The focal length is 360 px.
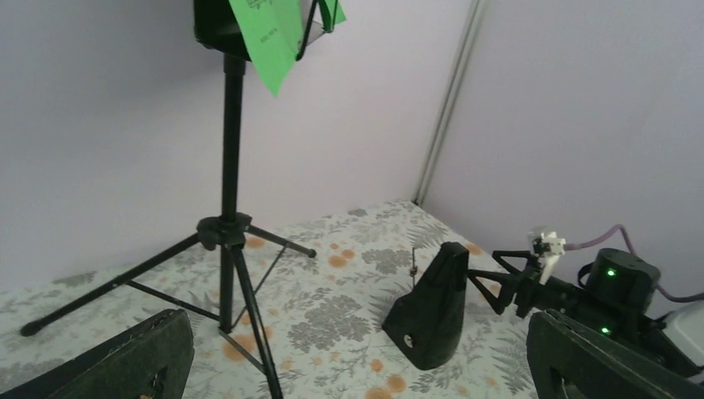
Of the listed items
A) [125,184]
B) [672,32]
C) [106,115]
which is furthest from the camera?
[672,32]

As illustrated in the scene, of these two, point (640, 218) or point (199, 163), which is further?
point (640, 218)

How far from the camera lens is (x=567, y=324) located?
0.261 ft

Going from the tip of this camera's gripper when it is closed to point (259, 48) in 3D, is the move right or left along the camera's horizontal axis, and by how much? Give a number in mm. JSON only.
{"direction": "left", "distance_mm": 44}

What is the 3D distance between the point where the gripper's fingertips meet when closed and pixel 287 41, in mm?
177

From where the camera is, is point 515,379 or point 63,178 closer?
point 63,178

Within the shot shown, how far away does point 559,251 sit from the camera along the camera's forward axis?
52.3 centimetres

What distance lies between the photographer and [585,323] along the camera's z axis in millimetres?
496

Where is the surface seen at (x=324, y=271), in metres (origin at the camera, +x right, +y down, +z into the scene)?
(-0.059, 0.147, 0.727)

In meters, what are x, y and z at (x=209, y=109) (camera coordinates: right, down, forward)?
(-0.241, -0.149, 0.600)

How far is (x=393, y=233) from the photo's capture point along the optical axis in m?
0.904

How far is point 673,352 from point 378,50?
26.81 inches

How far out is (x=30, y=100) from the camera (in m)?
0.455

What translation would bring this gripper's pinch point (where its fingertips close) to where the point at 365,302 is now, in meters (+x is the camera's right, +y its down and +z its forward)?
(0.021, 0.161, 0.578)

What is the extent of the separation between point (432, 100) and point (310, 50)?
1.326 feet

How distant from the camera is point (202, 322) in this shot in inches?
22.19

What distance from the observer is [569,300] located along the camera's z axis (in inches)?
20.29

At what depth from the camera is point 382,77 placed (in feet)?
2.629

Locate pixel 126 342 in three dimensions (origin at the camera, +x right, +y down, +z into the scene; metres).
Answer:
(-0.046, 0.029, 0.072)

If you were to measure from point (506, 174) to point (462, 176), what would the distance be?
0.129 m

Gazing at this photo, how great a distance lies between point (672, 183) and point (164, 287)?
3.056 ft

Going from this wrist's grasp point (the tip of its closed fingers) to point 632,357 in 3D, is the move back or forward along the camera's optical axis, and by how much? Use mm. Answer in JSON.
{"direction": "back", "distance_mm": 30}

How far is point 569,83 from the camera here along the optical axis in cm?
76.0

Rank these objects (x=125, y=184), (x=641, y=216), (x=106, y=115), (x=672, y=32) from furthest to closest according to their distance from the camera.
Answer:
(x=641, y=216) → (x=672, y=32) → (x=125, y=184) → (x=106, y=115)

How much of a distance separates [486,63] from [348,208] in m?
0.503

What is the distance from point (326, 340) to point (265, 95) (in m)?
0.438

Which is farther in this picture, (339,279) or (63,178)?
(339,279)
